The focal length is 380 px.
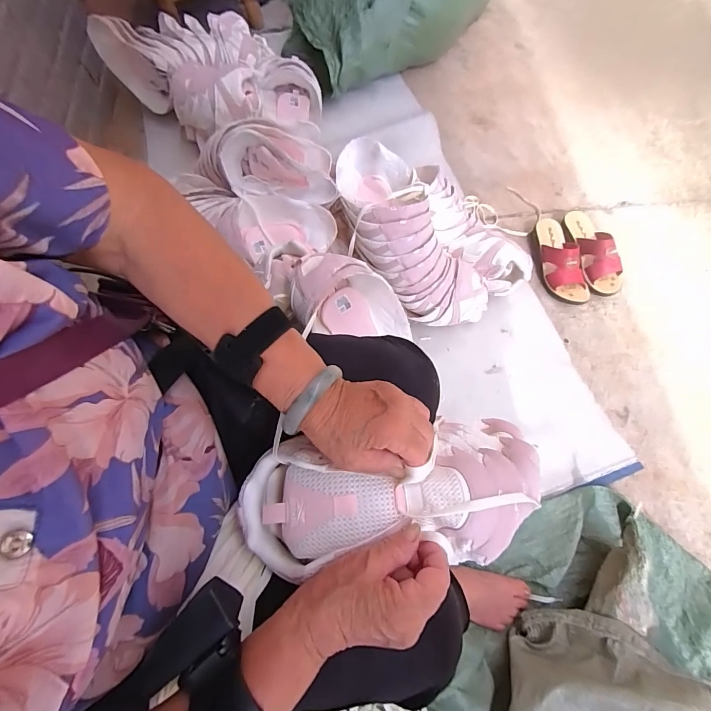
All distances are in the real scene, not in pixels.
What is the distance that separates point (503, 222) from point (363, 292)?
55.8 centimetres

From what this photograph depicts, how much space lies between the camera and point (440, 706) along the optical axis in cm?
59.0

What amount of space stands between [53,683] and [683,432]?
1.019 meters

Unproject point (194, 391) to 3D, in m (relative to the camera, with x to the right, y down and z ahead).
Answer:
(-0.149, 0.033, 0.352)

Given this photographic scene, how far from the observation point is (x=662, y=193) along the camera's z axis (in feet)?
3.309

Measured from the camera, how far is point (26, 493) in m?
0.187

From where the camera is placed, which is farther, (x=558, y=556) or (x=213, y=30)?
(x=213, y=30)

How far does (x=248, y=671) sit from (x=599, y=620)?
0.621 meters

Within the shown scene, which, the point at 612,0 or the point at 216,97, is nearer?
the point at 216,97

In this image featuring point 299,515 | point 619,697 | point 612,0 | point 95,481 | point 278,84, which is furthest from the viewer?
point 612,0

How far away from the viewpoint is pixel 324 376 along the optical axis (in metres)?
0.295

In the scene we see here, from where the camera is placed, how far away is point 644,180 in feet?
3.355

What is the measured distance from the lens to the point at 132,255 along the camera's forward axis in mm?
266

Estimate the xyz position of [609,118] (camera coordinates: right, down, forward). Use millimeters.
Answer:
(730, -681, 1096)

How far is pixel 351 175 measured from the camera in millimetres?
761

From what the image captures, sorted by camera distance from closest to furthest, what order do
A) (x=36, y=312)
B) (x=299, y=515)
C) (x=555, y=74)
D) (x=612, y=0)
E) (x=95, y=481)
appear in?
(x=36, y=312)
(x=95, y=481)
(x=299, y=515)
(x=555, y=74)
(x=612, y=0)

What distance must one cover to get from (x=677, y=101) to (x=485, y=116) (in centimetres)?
57.7

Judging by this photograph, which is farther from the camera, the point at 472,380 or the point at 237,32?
the point at 237,32

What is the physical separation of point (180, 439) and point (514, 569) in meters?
0.669

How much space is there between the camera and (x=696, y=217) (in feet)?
3.220

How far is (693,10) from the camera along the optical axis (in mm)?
1303

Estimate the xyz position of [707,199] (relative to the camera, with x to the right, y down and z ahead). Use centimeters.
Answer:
(93.1, -41.4, 100.8)

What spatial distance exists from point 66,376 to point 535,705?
27.88 inches
